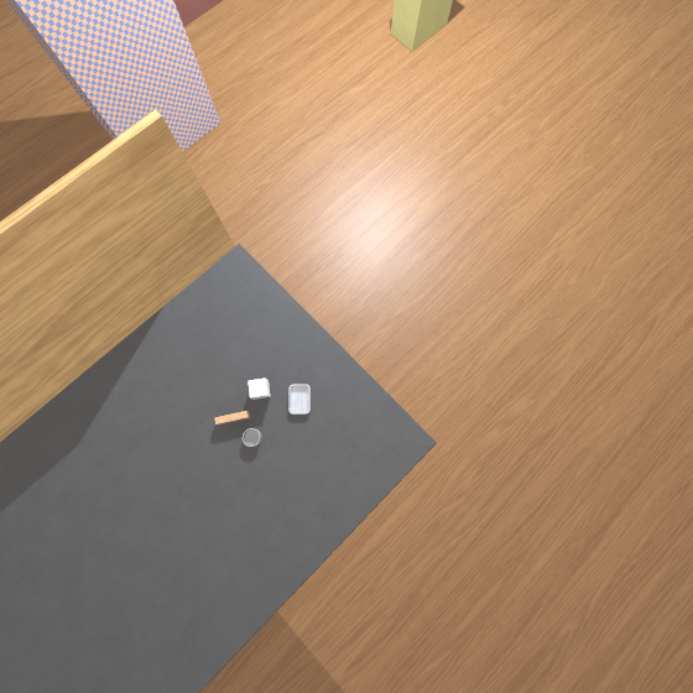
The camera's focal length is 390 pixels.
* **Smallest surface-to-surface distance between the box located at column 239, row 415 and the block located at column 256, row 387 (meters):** 0.030
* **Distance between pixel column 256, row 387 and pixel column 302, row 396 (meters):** 0.113
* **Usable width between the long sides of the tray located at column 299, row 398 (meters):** 0.045
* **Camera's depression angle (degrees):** 77
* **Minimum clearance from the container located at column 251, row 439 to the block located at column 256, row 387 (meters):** 0.070
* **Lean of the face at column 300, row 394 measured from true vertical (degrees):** 90
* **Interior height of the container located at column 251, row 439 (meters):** 0.018
